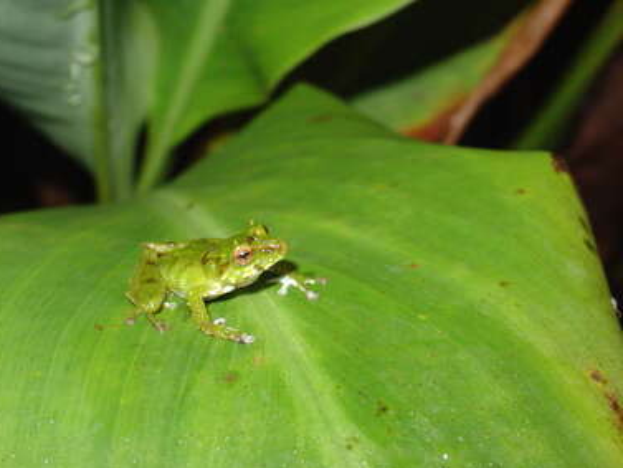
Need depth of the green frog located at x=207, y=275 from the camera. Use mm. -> 156 mm.
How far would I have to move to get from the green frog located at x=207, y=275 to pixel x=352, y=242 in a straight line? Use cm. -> 2.1 cm.
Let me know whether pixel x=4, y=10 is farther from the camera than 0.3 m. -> No.
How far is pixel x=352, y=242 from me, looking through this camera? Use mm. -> 155 mm.
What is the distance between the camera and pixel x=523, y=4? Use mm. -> 208 mm.
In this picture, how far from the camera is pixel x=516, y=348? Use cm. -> 13.7 cm.
